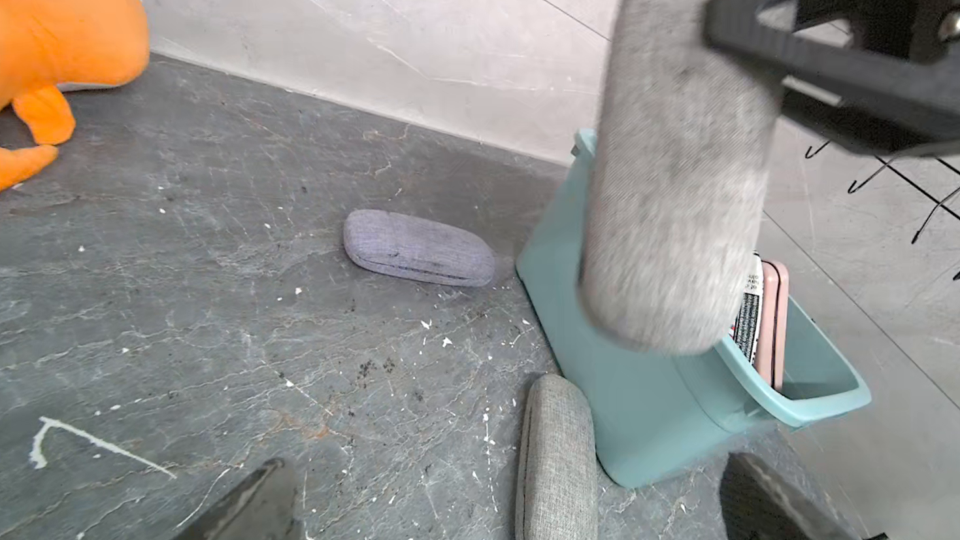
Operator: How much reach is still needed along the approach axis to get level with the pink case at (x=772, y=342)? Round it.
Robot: 27 cm
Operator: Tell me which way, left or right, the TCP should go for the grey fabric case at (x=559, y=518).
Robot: right
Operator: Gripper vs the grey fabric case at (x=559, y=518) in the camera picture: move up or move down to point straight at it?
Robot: down
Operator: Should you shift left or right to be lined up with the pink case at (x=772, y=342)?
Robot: right
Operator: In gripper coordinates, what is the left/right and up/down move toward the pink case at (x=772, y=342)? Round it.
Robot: right 25 cm, then down 18 cm
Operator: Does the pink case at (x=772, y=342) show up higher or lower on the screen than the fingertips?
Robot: higher
